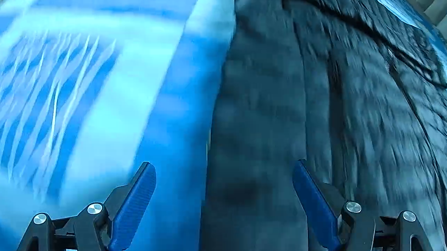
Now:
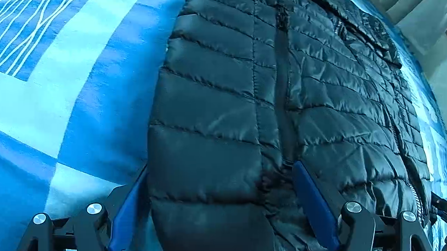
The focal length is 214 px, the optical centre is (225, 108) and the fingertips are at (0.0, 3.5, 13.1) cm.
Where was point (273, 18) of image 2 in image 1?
[326, 80]
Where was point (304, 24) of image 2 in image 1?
[359, 77]
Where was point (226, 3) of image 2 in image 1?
[271, 70]
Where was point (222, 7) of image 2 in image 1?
[268, 78]
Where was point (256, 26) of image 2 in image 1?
[308, 99]
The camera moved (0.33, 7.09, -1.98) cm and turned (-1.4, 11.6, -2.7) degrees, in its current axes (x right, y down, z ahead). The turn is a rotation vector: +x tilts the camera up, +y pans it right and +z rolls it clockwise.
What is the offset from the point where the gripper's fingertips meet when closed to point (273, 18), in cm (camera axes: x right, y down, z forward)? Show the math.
In image 1: (326, 80)
Lens distortion: too large to triangulate
Depth ≈ 22.2 cm
Right of the camera ≈ 5.5 cm
Down from the camera ≈ -10.2 cm
From the fingertips = (right, down, depth) − fingertips = (5.5, -10.2, 22.2) − (0.0, 3.5, 13.1) = (5.5, -13.7, 9.1) cm
Between the fingers? no
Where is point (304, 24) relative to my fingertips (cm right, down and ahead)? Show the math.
In image 1: (359, 77)
Lens distortion: too large to triangulate
Depth ≈ 23.5 cm
Right of the camera ≈ 9.8 cm
Down from the camera ≈ -10.3 cm
From the fingertips = (right, down, depth) − fingertips = (9.8, -10.3, 23.5) − (0.0, 3.5, 13.1) = (9.8, -13.8, 10.4) cm
Between the fingers? no
